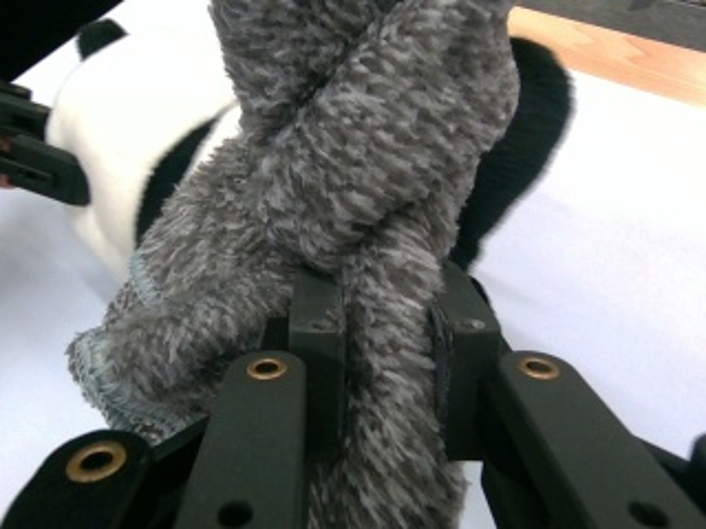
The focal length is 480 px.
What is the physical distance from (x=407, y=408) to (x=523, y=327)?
0.184 meters

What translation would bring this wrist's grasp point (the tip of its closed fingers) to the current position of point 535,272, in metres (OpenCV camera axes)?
(0.092, -0.002, 0.147)

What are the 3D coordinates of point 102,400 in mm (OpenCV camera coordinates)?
(-50, 27, 94)

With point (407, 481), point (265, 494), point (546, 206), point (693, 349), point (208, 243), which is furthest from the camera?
point (546, 206)

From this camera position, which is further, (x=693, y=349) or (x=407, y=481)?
(x=693, y=349)

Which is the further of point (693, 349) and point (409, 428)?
point (693, 349)

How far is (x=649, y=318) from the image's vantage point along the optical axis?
23.7 centimetres

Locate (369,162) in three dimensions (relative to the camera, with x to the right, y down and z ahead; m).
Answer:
(0.003, -0.017, 0.081)

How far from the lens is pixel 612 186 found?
278mm

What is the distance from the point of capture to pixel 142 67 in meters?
0.202

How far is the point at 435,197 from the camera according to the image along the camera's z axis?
0.292ft

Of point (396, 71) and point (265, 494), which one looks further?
point (396, 71)

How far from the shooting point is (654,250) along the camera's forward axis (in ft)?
0.835

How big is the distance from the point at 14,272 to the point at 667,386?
0.395 meters

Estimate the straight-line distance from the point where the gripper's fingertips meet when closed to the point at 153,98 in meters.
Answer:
0.143

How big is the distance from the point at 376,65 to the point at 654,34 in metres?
1.522

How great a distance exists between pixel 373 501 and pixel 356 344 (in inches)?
0.97

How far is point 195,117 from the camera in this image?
0.187m

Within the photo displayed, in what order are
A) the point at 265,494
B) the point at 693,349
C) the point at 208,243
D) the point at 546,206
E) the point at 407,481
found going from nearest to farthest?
1. the point at 265,494
2. the point at 407,481
3. the point at 208,243
4. the point at 693,349
5. the point at 546,206

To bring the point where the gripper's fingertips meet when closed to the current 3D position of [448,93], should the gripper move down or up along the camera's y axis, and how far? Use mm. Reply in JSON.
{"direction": "up", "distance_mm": 35}

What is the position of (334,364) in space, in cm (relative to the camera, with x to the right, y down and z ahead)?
(-0.3, 1.6, 7.5)

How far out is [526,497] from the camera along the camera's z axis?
64 mm

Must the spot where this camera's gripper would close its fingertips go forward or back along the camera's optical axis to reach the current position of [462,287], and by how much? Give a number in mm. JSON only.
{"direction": "back", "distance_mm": 25}

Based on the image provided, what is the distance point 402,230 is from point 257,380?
0.123ft

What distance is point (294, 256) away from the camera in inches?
3.61

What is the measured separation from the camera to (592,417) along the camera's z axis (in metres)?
0.062

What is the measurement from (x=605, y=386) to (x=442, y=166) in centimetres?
18.8
